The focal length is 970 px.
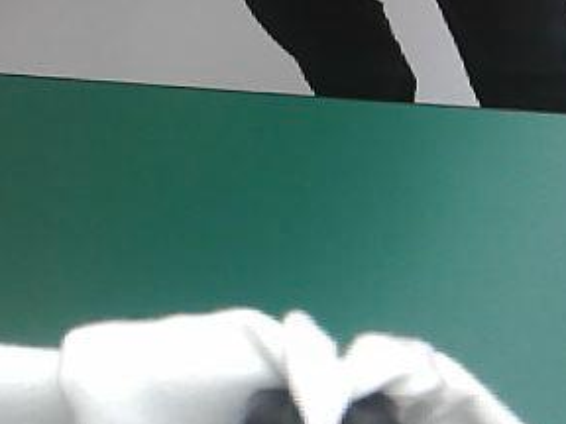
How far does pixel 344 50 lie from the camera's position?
1262 millimetres

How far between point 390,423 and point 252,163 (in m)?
0.602

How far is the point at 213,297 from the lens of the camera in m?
0.633

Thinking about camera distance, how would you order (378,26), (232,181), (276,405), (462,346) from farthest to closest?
(378,26) → (232,181) → (462,346) → (276,405)

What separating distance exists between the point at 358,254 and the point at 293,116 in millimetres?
142

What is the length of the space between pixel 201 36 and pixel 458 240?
4.879 feet

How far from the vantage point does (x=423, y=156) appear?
68.4 cm

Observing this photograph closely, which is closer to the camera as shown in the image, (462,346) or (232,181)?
(462,346)

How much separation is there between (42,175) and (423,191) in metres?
0.283

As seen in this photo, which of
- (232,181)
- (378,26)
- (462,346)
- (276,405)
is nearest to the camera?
(276,405)

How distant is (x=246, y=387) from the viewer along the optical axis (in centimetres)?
13.0

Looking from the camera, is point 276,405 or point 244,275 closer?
point 276,405

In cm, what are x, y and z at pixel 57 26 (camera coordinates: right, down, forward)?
(-49.1, -40.6, 213.7)

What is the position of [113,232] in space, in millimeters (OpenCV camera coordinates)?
(-119, 14, 682)

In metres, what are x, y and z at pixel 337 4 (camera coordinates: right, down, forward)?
(0.066, -0.253, 1.179)

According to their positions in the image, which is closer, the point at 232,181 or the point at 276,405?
the point at 276,405

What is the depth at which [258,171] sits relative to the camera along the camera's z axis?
0.699 m

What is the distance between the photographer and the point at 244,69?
6.396ft

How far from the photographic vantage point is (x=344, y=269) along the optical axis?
0.631 meters

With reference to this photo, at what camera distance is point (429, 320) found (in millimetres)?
596

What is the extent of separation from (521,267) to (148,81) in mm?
1458

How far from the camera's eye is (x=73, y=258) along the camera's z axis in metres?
0.671

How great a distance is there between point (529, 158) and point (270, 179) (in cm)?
18.2
